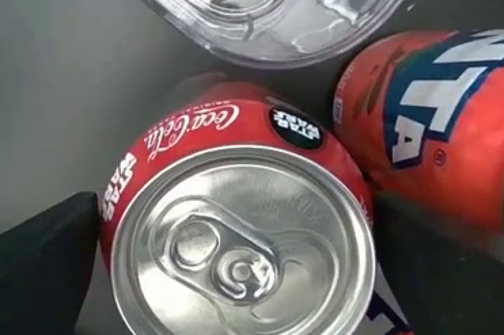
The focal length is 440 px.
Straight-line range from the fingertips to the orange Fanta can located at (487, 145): 2 in.
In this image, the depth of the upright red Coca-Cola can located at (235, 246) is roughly 4 in.
